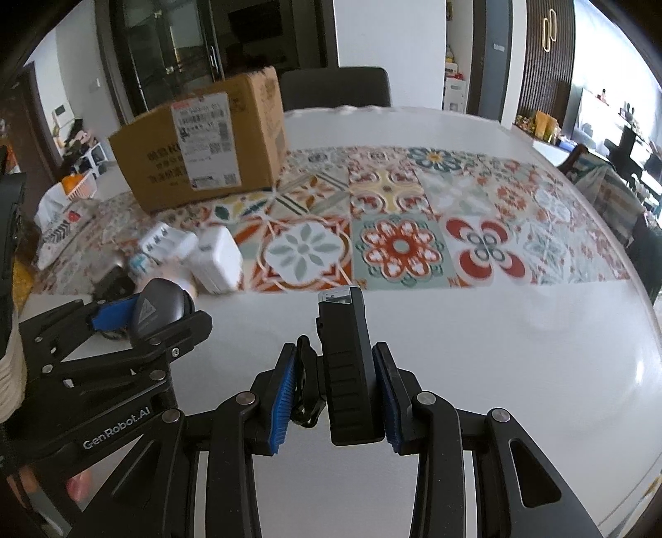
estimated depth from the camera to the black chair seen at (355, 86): 0.633 meters
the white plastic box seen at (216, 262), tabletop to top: 0.046 meters
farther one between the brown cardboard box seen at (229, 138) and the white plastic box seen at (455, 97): the white plastic box
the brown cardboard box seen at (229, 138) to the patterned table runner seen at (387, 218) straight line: 0.203 meters
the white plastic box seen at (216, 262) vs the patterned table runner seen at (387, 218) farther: the patterned table runner
